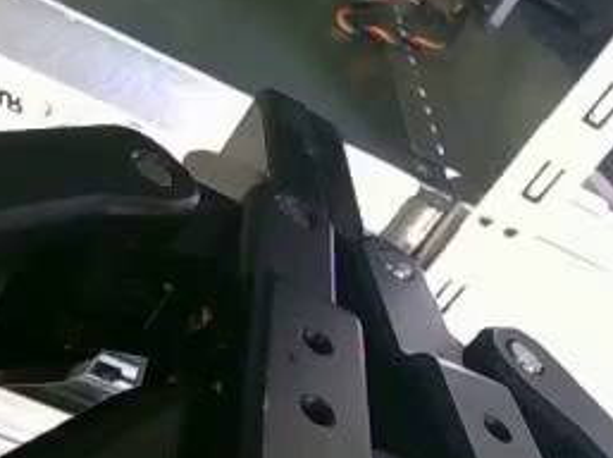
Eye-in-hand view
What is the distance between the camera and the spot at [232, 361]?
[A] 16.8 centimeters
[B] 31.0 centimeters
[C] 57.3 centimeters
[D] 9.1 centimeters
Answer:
D
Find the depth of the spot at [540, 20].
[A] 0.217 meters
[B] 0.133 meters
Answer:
A
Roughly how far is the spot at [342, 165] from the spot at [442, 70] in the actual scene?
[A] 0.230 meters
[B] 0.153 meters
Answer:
B
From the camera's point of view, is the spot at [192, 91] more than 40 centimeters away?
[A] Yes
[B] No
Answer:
B
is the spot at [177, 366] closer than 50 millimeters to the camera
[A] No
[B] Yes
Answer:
A
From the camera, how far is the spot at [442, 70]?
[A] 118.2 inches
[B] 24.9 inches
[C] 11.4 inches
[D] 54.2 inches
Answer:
C
